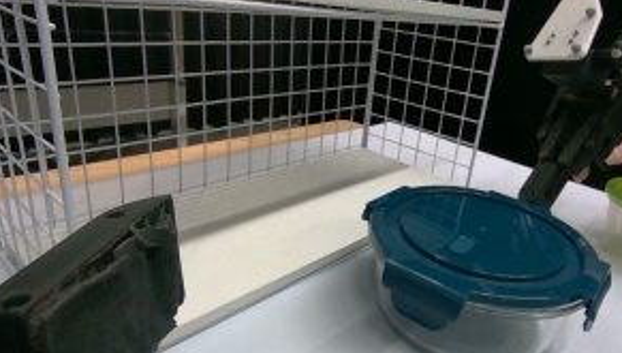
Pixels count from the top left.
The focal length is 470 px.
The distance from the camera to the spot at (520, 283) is 25.3 centimetres.
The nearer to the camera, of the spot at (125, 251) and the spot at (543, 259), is the spot at (125, 251).
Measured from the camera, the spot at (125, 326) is 7.6 centimetres away.
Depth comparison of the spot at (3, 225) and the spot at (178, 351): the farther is the spot at (3, 225).
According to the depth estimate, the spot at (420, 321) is 26.2 centimetres from the camera.
